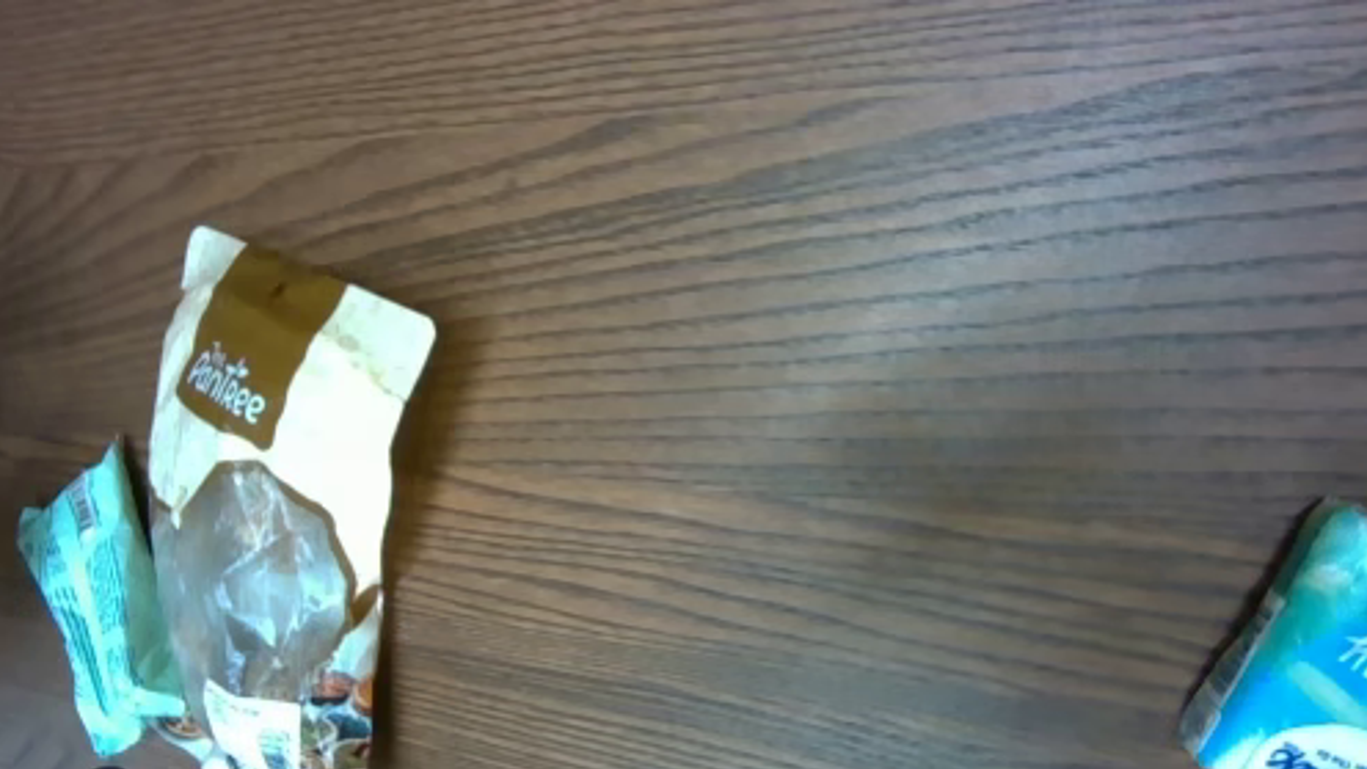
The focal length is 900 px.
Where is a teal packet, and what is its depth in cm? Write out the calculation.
Location: (84, 549)
Edges: (68, 489), (136, 739)
Size in the image = sqrt((136 - 68)^2 + (739 - 489)^2) = 259 px
Physical size ≈ 11.5 cm
Depth = focal length * physical size / size in the image = 900 * 11.5 / 259 = 40.0 cm
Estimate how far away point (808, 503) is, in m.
0.28
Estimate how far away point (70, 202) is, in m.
0.40
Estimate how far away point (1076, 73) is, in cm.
23.8
